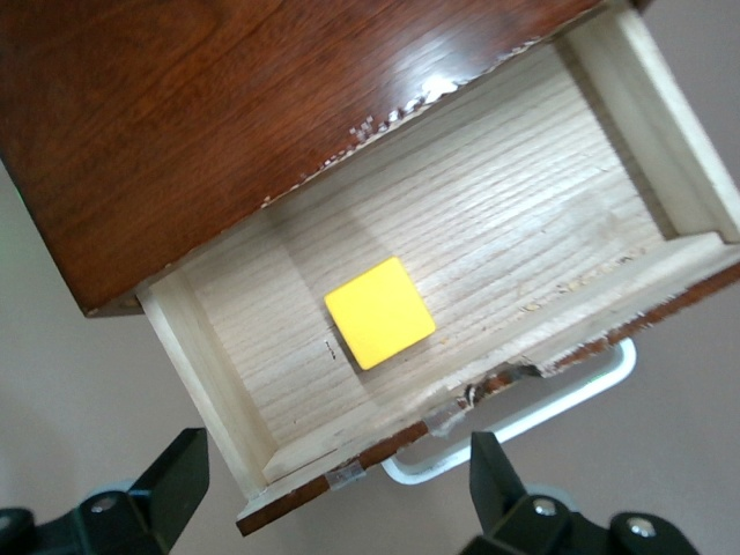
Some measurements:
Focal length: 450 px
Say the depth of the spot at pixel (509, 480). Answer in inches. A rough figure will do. Around 5 in
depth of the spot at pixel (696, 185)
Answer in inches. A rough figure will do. Around 10 in
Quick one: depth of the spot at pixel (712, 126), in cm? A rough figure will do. Around 40 cm
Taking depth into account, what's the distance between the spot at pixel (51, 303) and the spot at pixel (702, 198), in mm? Around 559 mm
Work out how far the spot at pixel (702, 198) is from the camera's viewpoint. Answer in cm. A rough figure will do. Around 25 cm
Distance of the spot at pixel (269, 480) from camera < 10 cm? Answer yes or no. No
